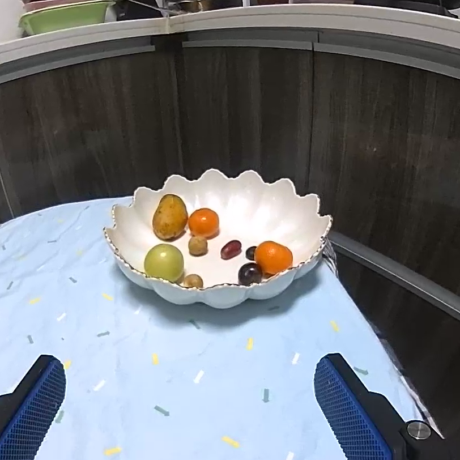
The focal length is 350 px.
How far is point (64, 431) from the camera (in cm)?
27.2
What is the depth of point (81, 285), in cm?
44.4
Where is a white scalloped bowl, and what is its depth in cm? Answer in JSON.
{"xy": [255, 211], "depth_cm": 52.1}
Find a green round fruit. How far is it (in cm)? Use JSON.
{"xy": [163, 262], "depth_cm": 40.3}
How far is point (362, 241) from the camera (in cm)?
54.0
